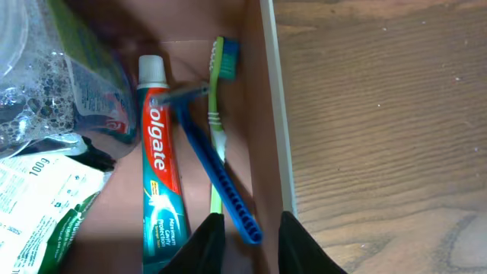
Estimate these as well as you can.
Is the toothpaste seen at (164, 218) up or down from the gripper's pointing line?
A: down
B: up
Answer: A
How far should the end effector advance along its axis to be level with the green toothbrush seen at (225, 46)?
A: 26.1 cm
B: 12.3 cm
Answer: B
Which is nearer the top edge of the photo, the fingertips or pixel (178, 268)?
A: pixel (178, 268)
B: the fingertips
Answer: B
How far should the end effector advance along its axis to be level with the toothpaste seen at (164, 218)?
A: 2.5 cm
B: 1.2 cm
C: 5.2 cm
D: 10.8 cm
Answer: C
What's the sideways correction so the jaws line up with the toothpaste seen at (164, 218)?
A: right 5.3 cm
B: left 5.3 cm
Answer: B
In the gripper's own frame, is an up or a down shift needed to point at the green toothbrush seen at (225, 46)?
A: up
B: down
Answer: A
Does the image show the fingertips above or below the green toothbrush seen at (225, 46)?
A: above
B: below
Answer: B
